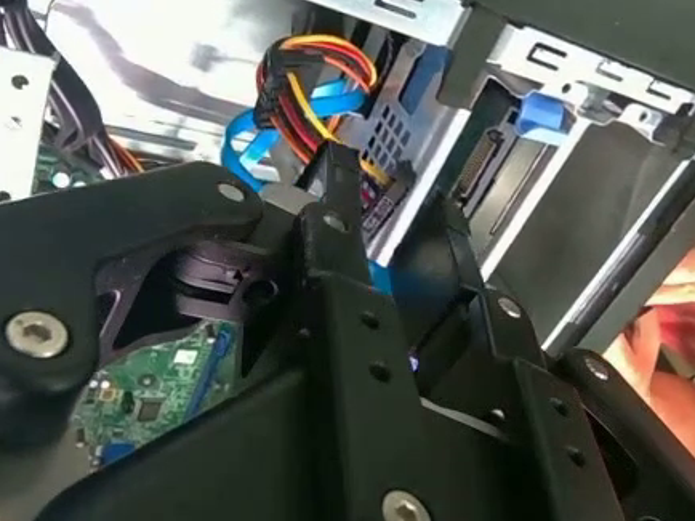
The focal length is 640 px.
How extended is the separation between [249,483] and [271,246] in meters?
0.053

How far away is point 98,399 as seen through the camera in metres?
0.416

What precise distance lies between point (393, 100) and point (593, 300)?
10.9 cm

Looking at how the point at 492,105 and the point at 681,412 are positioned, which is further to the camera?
the point at 681,412

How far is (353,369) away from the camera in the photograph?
7.9 cm

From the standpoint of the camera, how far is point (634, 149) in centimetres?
24.4

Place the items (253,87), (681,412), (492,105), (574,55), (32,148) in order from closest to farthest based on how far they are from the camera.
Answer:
(32,148)
(574,55)
(492,105)
(253,87)
(681,412)

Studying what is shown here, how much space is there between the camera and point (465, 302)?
0.437 ft

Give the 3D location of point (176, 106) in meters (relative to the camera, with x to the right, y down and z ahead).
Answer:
(-0.088, -0.079, 0.324)

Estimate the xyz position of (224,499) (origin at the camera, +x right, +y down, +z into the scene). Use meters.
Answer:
(-0.012, 0.024, 0.065)

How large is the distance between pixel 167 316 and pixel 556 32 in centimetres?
11.9

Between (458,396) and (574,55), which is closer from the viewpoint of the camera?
(458,396)

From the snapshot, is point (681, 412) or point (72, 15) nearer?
point (72, 15)

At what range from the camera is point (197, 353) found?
419 millimetres

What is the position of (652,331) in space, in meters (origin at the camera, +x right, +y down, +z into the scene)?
(0.259, 0.060, 0.543)

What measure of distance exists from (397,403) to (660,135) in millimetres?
176

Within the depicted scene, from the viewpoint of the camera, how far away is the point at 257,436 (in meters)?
0.073

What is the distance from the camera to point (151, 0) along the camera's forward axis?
0.287 meters

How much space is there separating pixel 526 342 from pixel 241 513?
0.231ft

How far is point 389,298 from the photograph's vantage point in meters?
0.098

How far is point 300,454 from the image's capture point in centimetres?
7.4

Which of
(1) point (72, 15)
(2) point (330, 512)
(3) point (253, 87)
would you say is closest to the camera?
(2) point (330, 512)

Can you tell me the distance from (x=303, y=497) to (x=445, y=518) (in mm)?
15
